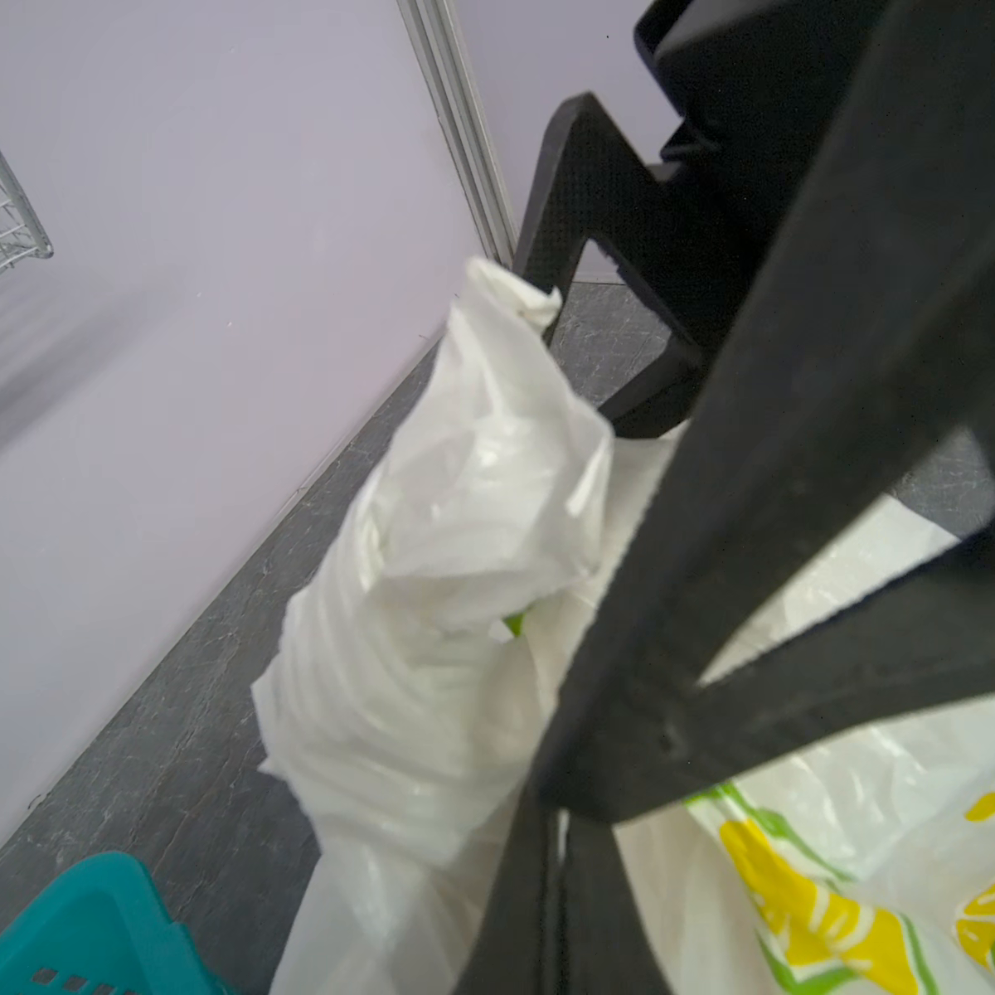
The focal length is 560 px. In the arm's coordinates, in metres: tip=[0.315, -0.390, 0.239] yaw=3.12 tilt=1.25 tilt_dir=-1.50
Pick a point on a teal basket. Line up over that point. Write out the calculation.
Teal basket: pixel (94, 941)
Spot straight below the gripper: (687, 975)
Offset right in the image ≈ -0.244 m
Offset up in the image ≈ 0.013 m
Image right, in the arm's axes = (cos(yaw), sin(yaw)) = (cos(3.12), sin(3.12)) = (-1.000, 0.022)
Image up, in the arm's axes = (-sin(yaw), cos(yaw)) = (-0.022, -1.000)
Move = offset right · image right + offset up · image up = -0.244 · (-1.000, 0.022) + 0.013 · (-0.022, -1.000) = (0.244, -0.018) m
Goal = tip + move = (0.315, -0.390) + (0.244, -0.018) = (0.559, -0.408) m
Length of the move = √(0.244² + (-0.018)²) = 0.245 m
Lined up already (within 0.02 m)? 0.245 ≥ 0.02, so no
